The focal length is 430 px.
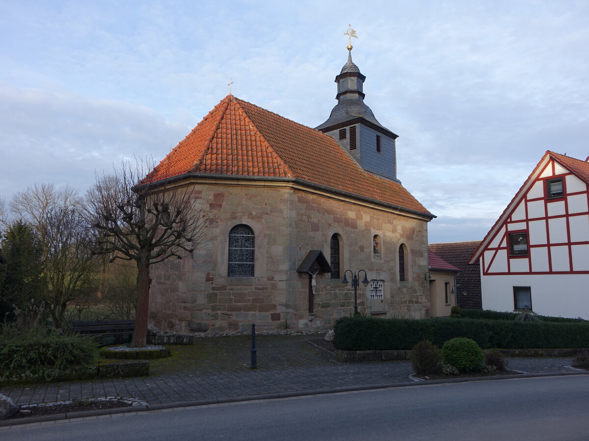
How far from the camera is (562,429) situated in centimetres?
577

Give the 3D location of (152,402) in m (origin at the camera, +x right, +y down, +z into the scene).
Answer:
(-2.20, 2.84, 6.75)

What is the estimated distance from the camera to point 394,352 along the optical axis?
37.3ft

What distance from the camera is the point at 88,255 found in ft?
48.8

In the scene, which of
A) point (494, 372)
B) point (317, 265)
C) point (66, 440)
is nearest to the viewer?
point (66, 440)

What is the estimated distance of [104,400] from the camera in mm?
6703

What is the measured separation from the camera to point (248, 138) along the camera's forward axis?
16.9 metres

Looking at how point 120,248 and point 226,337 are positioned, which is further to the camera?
point 226,337

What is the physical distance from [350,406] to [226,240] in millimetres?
8899

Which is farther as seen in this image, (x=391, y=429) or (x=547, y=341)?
(x=547, y=341)

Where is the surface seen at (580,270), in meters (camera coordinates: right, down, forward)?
(12.64, 2.22, 19.14)

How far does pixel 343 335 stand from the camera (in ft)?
36.2

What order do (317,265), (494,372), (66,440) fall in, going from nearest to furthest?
(66,440) < (494,372) < (317,265)

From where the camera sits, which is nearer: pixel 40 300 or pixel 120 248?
pixel 120 248

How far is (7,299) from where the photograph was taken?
1234 cm

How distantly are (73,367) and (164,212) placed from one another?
4377mm

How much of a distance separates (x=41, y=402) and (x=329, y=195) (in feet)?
40.5

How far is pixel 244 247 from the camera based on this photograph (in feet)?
49.8

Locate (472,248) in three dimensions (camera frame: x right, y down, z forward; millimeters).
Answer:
(12775, 1986, 31062)

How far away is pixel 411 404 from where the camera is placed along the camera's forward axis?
7047 mm

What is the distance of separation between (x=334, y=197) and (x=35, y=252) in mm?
10928

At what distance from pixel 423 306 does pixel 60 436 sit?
19.7m

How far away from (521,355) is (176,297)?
442 inches
